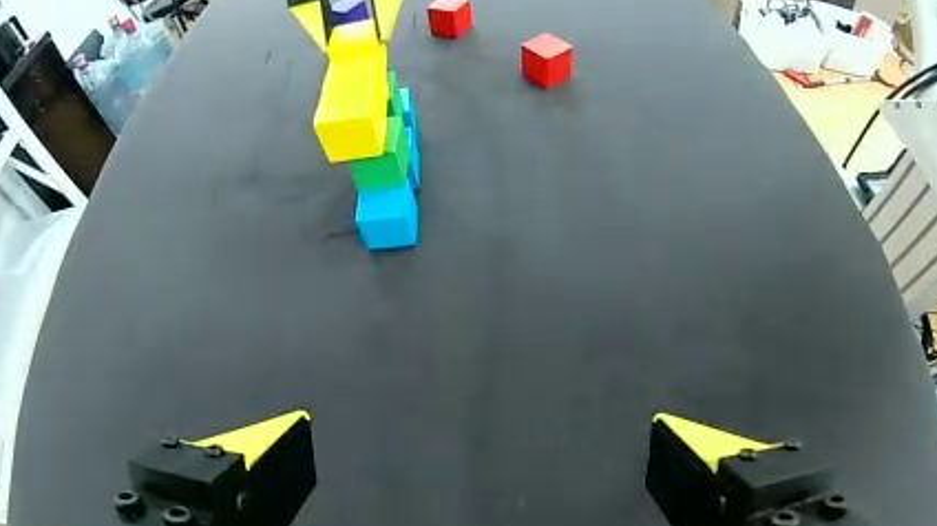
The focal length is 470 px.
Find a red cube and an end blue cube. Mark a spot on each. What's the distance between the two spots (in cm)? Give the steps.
Red cube: pixel (549, 58), depth ≈ 33.5 cm
End blue cube: pixel (385, 213), depth ≈ 26.1 cm
Gap across the image ≈ 16.6 cm
Depth gap = 33.5 − 26.1 = 7.4 cm
Distance = √(gap across the image² + depth gap²) = √(16.6² + 7.4²) = 18.2 cm
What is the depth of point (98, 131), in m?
1.402
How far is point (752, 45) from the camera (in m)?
1.554
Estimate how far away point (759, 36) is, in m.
1.508
